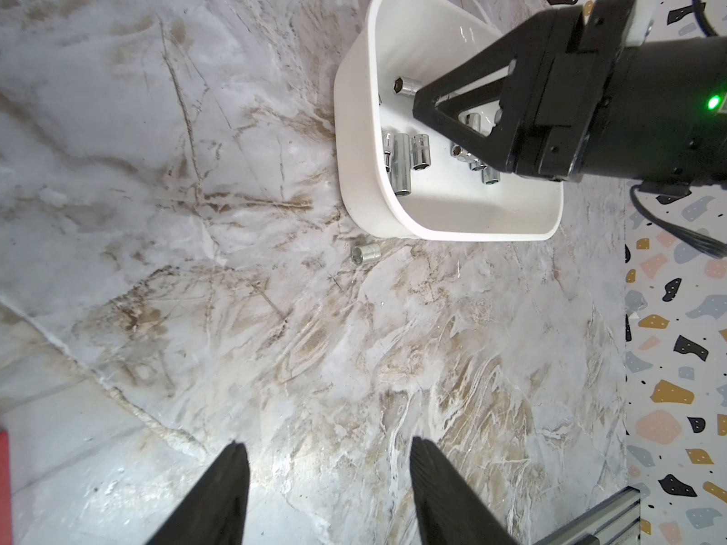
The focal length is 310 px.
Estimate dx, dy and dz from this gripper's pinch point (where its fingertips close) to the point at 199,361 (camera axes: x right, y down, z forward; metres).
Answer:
(-0.092, -0.002, 0.086)

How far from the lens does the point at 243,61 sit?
20.8cm

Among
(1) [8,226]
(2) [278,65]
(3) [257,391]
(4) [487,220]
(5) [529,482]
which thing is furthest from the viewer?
(5) [529,482]

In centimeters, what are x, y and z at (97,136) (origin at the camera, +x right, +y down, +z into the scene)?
(-14.6, -7.0, 15.6)

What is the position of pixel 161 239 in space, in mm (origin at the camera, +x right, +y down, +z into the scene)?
(-121, -18, 171)

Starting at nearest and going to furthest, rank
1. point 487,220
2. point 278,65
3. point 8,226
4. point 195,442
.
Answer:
1. point 8,226
2. point 195,442
3. point 278,65
4. point 487,220

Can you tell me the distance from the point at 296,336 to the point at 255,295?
4.1cm

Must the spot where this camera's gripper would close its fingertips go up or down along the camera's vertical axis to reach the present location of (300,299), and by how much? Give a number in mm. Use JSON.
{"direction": "up", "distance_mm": 35}

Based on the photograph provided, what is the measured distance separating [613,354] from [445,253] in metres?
0.450

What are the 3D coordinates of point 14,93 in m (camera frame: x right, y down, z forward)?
(-0.173, -0.084, 0.136)

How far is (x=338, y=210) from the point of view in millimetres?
247

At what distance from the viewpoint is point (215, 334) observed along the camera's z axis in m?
0.185

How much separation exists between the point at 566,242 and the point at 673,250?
0.294 m

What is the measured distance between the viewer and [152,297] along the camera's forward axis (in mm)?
166

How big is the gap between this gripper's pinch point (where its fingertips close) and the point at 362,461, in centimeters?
17.8

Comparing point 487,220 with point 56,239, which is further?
point 487,220

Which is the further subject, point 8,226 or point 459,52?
point 459,52

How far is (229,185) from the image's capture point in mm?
197

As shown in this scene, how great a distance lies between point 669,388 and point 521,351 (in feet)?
1.364

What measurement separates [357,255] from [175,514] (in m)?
0.203

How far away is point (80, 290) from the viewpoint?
14.6 centimetres

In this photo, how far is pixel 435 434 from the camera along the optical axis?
29.9cm

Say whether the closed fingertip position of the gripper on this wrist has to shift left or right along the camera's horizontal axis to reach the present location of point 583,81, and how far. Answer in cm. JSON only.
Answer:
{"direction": "right", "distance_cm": 10.4}

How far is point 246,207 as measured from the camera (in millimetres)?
203

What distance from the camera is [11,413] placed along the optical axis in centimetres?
12.7

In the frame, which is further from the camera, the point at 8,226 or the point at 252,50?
the point at 252,50

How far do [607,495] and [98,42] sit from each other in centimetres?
80.1
